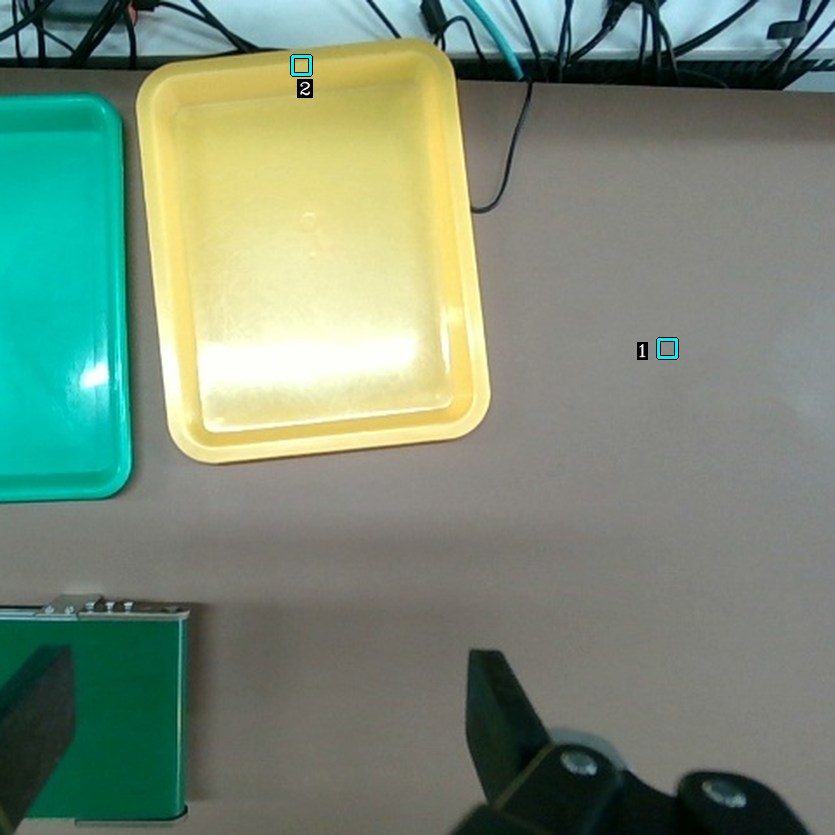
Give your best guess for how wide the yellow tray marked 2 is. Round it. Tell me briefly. Width-wise, the yellow tray marked 2 comes in at 26 centimetres.
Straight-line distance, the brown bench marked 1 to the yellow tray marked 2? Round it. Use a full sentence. Taking depth into account, the brown bench marked 1 and the yellow tray marked 2 are 39 centimetres apart.
